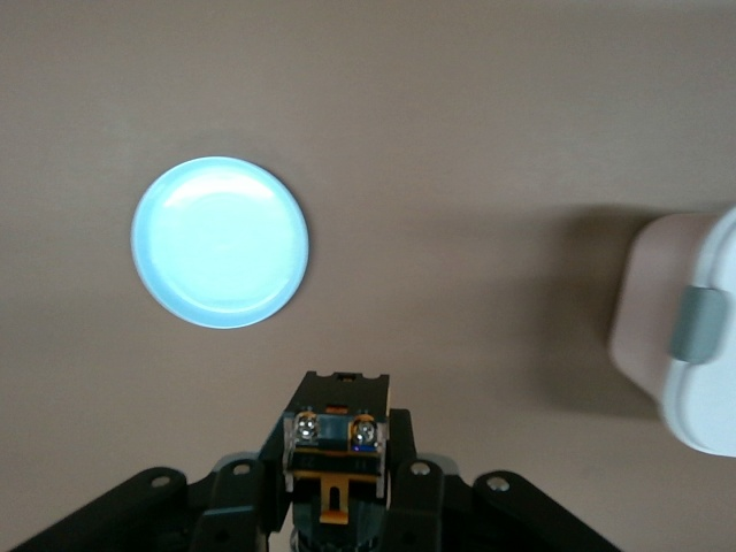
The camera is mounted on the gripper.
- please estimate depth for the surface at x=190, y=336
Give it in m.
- 0.517 meters
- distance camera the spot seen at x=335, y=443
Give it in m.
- 0.123 meters
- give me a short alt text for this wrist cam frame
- A robot gripper above a plain surface with a round plate on the left and a lidded container on the right.
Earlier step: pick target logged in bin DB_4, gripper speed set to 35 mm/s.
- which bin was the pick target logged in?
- The pick target was logged in bin DB_4.
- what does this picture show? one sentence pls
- It shows a black gripper at the bottom of the frame, a light-blue round plate on a beige-brown surface, and part of a white-lidded box at the right.
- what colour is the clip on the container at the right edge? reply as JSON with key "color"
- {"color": "grey"}
